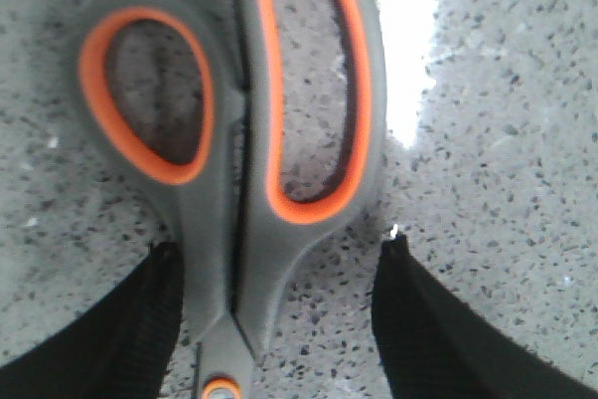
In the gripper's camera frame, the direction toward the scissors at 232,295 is down.
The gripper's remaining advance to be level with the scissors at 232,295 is 13 millimeters.
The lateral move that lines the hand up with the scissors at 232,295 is 12 millimeters to the left.
